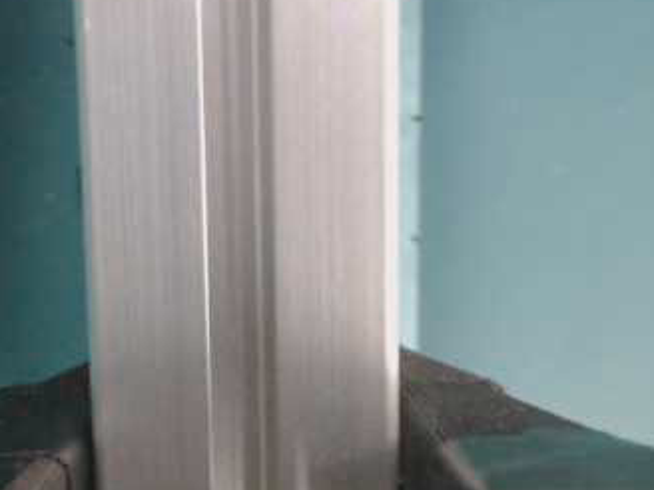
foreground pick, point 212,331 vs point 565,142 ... point 212,331
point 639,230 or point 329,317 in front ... point 329,317
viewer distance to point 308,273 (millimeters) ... 120
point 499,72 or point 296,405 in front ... point 296,405
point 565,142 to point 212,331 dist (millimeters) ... 105
